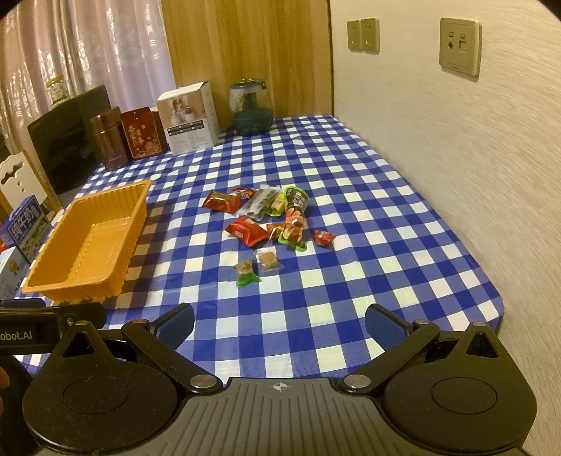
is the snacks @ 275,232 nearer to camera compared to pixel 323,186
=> Yes.
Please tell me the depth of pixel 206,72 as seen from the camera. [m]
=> Approximately 0.671 meters.
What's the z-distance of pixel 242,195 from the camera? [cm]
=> Approximately 48.7 centimeters.
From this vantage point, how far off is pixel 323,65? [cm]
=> Approximately 70.6 centimeters.
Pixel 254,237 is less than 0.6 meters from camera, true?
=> Yes.
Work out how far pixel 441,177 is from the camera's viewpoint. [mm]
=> Approximately 380 millimeters.
